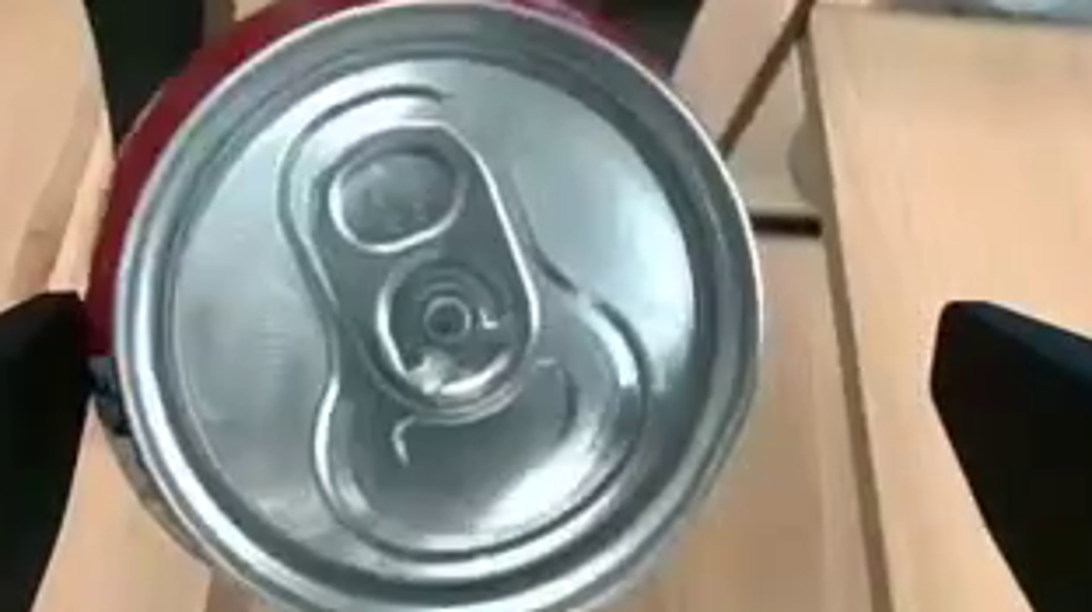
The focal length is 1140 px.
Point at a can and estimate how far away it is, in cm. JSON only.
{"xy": [425, 292], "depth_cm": 9.8}
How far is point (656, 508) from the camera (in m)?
0.099
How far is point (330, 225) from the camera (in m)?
0.097
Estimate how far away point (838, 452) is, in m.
0.445
